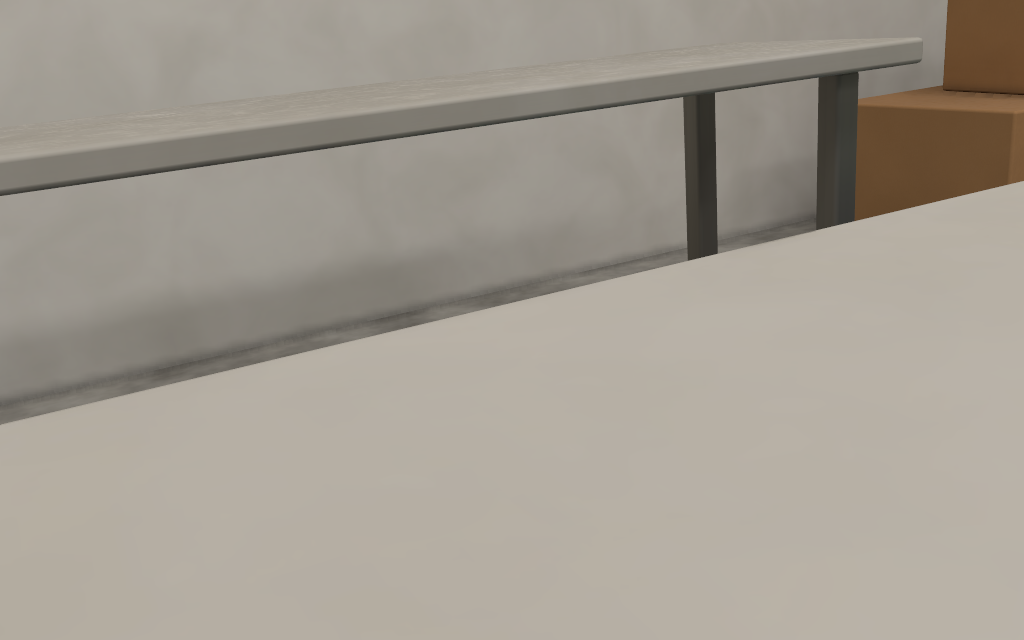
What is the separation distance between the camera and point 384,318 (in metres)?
3.17

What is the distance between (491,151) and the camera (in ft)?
10.58

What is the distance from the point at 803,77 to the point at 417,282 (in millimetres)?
1752

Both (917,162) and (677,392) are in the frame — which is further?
(917,162)

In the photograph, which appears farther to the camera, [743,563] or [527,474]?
[527,474]

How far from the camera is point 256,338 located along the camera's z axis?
299.1cm

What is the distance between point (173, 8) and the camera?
2650 millimetres

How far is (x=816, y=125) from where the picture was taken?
3898 millimetres

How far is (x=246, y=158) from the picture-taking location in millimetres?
1287

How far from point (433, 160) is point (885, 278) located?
114.60 inches

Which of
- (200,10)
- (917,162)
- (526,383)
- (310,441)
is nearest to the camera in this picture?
(310,441)

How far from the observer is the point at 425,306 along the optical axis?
3246mm

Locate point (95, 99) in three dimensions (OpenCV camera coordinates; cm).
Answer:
(-117.0, -61.9, 261.2)

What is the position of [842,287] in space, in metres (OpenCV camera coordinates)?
(0.102, -0.010, 0.288)

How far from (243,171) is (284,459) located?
9.172 feet

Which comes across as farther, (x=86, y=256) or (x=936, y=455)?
(x=86, y=256)

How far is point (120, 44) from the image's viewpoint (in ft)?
8.56

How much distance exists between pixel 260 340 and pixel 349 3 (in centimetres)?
109.7

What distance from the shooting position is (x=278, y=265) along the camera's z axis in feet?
9.74

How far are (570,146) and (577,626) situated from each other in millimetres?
3301

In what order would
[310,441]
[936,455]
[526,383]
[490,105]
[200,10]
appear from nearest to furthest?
[936,455], [310,441], [526,383], [490,105], [200,10]

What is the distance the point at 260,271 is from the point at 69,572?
113.20 inches

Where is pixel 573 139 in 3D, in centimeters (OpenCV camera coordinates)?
(22.3, -65.3, 336.5)
